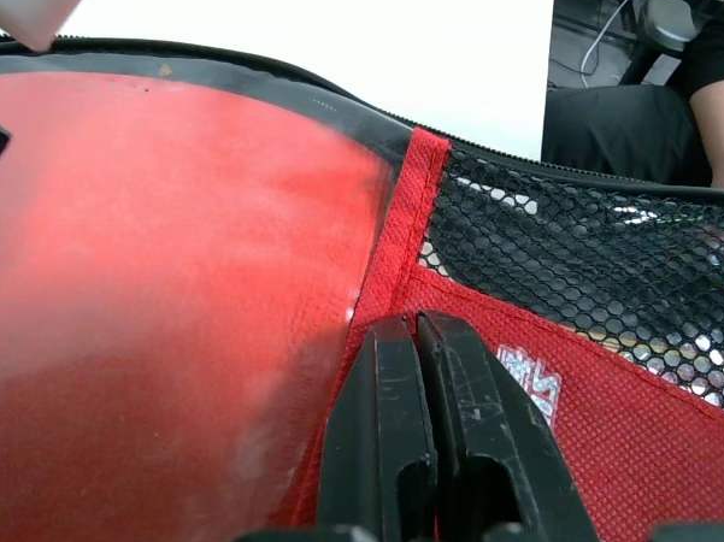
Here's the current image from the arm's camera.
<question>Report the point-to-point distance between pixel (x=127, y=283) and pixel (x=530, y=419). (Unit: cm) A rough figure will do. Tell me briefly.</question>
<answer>Measured point to point, pixel (x=127, y=283) and pixel (x=530, y=419) are 9 cm apart.</answer>
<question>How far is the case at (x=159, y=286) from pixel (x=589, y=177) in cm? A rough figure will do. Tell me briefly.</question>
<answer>The Euclidean distance from the case at (x=159, y=286) to pixel (x=589, y=177) measures 11 cm.</answer>
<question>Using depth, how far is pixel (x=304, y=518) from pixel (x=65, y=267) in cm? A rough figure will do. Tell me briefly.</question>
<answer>As the crow flies, pixel (x=304, y=518) to pixel (x=65, y=267) is 7 cm.</answer>
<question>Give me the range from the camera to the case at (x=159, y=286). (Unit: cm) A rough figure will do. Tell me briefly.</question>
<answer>In camera coordinates, the case at (x=159, y=286) has a depth of 10 cm.</answer>
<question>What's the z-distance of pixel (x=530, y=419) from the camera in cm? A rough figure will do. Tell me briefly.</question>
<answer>Pixel (x=530, y=419) is at a depth of 7 cm.</answer>
